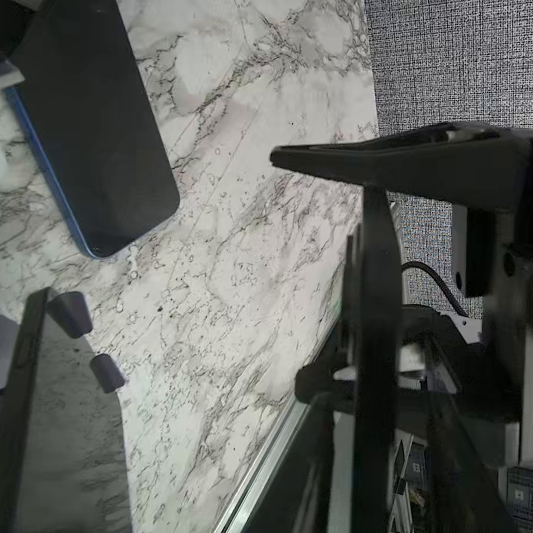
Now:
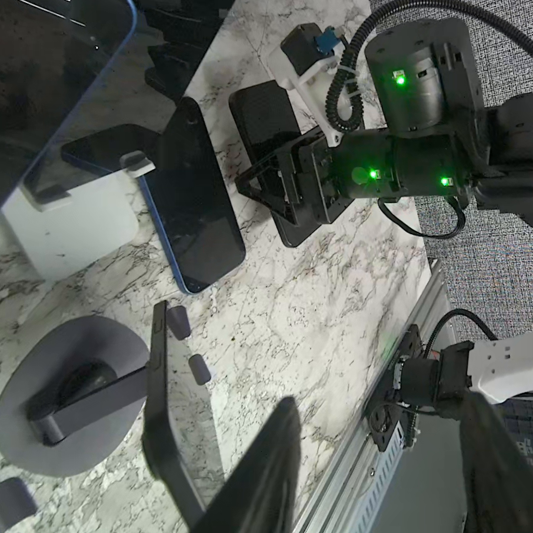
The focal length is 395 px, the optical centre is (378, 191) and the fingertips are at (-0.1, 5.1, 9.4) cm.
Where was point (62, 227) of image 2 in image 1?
out of view
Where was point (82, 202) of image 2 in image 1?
out of view
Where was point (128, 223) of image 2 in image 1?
out of view
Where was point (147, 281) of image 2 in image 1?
[27, 243]
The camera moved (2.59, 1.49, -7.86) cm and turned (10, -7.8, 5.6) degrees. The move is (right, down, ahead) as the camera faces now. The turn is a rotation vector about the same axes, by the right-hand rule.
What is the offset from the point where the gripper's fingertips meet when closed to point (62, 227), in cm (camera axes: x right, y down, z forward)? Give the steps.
Match in image 1: out of view, so can't triangulate
Depth by eye: about 24.5 cm
Right of the camera: about -19.7 cm
Down from the camera: about 2.1 cm
From the fingertips = (right, down, depth) - fingertips = (-19.7, 2.1, 24.5) - (-0.1, 5.1, 9.4) = (-19.6, -3.0, 15.1) cm
Would the fingertips close on that exact spot? no
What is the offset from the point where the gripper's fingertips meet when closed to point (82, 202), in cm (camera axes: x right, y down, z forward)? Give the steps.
Match in image 1: out of view, so can't triangulate
Depth by eye: about 25.6 cm
Right of the camera = (x - centre x) * depth / focal length = (82 - 378) * 25.6 / 395 = -19.2 cm
Down from the camera = (y - centre y) * depth / focal length = (202 - 191) * 25.6 / 395 = 0.7 cm
From the fingertips = (right, down, depth) - fingertips = (-19.2, 0.7, 25.6) - (-0.1, 5.1, 9.4) = (-19.1, -4.4, 16.2) cm
Would the fingertips close on that exact spot? no
